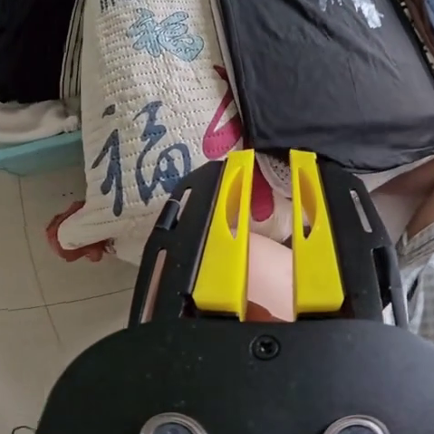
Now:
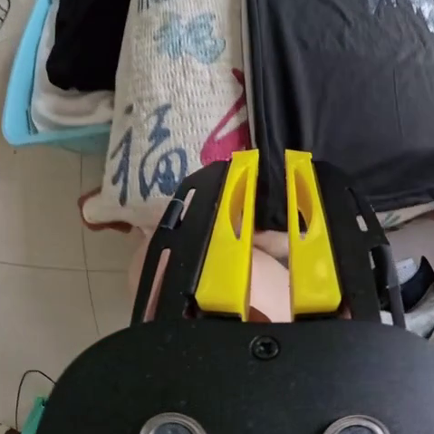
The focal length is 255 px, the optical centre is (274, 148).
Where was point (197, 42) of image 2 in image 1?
[175, 39]
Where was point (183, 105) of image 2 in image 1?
[174, 101]
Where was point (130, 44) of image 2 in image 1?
[99, 42]
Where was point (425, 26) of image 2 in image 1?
[366, 23]
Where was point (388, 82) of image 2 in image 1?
[345, 73]
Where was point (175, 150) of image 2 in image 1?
[175, 146]
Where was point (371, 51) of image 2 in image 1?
[329, 46]
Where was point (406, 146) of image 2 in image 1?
[367, 125]
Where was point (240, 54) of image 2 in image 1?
[218, 51]
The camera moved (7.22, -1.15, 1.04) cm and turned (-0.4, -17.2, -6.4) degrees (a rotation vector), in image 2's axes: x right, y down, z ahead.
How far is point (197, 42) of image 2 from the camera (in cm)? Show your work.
Same point in image 1: (175, 39)
Lens distortion: too large to triangulate
Estimated depth ≈ 27.2 cm
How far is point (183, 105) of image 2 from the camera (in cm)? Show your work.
Same point in image 1: (174, 101)
Lens distortion: too large to triangulate
Estimated depth ≈ 24.3 cm
